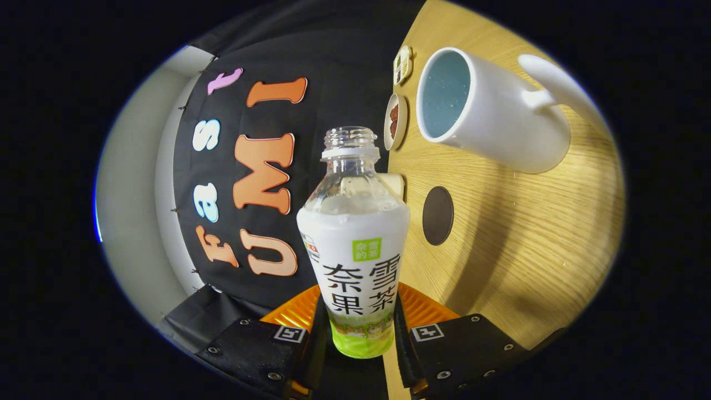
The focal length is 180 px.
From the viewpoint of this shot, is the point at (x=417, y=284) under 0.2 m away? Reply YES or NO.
NO
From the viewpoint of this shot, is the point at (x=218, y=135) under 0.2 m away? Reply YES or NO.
NO
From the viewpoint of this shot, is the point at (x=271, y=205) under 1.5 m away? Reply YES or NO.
YES
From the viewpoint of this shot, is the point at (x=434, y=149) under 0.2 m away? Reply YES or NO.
NO
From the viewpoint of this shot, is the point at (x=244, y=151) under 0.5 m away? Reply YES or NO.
NO
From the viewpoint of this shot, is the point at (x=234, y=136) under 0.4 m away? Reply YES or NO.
NO
